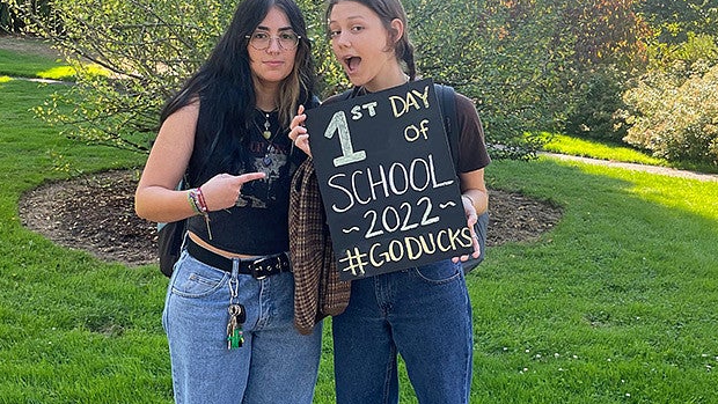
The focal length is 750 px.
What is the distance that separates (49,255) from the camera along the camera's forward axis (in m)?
5.87

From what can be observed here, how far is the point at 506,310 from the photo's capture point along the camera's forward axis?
5130 millimetres

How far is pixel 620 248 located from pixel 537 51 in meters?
2.20

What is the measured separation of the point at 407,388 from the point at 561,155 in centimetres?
957

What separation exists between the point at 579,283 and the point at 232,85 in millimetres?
4308

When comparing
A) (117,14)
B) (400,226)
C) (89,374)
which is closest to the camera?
(400,226)

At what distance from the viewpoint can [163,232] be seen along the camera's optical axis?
2413mm

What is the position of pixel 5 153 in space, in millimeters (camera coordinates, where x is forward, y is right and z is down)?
(9276, -4419, -608)

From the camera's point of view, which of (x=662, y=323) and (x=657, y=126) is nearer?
(x=662, y=323)

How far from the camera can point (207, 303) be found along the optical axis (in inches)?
84.7

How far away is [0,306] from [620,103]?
44.0 ft

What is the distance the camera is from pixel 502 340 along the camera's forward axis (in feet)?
15.2

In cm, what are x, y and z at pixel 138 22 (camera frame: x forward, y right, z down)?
(640, -189, -153)

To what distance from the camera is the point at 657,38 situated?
23.3 meters

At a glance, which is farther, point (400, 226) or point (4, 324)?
point (4, 324)

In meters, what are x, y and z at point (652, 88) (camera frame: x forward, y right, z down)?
(14.91, 5.70, -2.21)

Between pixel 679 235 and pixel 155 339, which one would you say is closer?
pixel 155 339

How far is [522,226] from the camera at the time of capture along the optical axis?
754cm

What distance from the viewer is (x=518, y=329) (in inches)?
190

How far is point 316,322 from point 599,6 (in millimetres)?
16250

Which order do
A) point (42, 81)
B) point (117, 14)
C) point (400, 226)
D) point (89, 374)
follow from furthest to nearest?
1. point (42, 81)
2. point (117, 14)
3. point (89, 374)
4. point (400, 226)

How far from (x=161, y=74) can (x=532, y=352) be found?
12.6 ft

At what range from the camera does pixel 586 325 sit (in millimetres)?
4976
